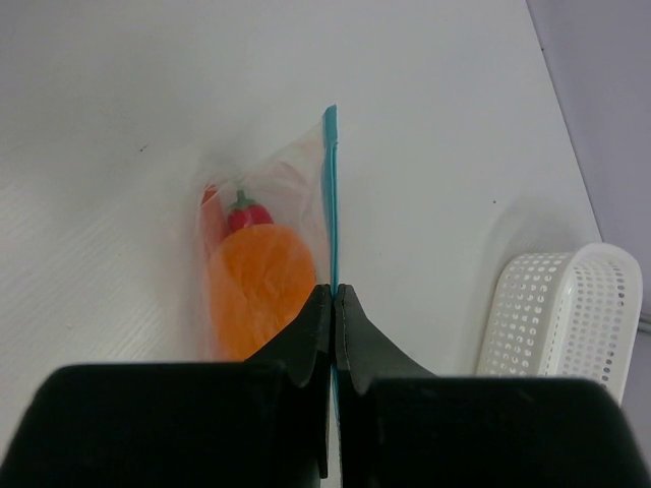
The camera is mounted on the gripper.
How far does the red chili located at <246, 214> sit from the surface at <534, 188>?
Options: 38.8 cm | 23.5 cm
38.8 cm
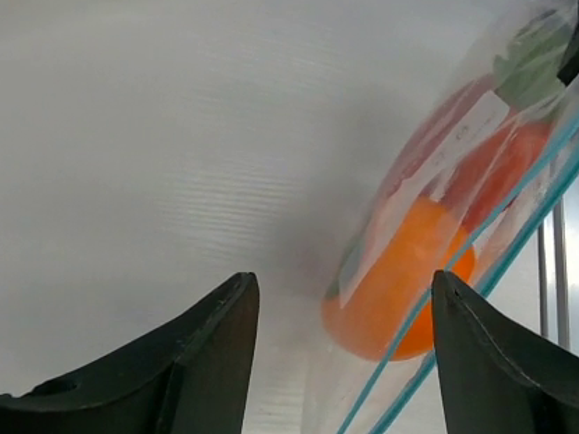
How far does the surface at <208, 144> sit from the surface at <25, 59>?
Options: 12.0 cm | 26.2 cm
12.0 cm
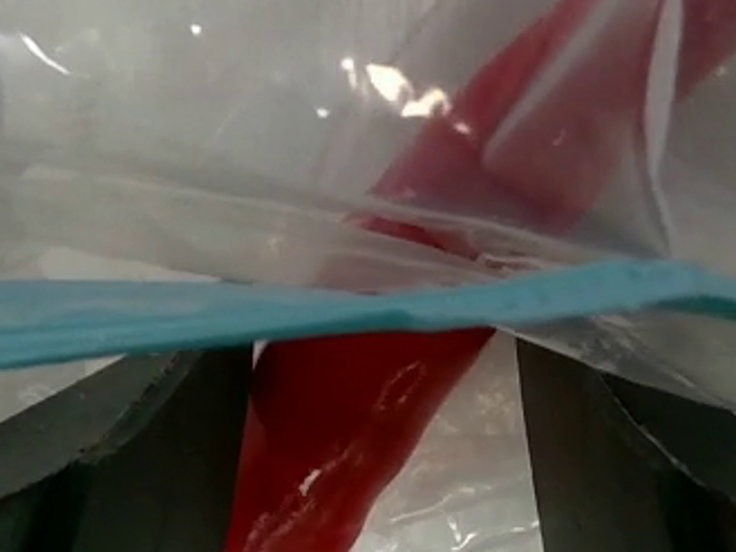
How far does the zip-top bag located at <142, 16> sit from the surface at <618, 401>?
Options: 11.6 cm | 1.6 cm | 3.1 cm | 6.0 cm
11.6 cm
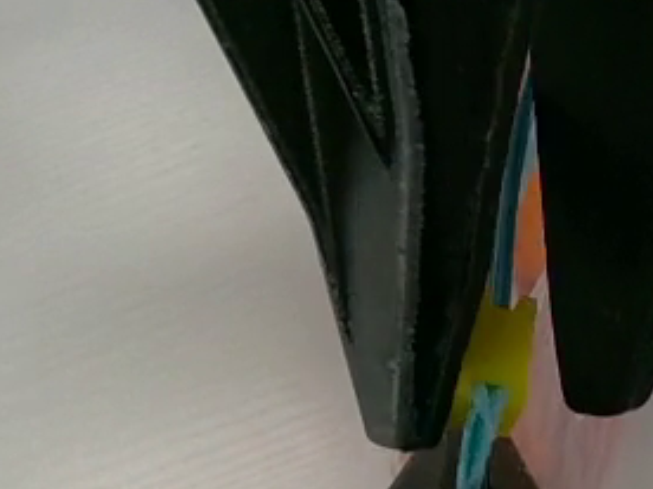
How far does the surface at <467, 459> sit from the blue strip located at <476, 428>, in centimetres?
0.9 cm
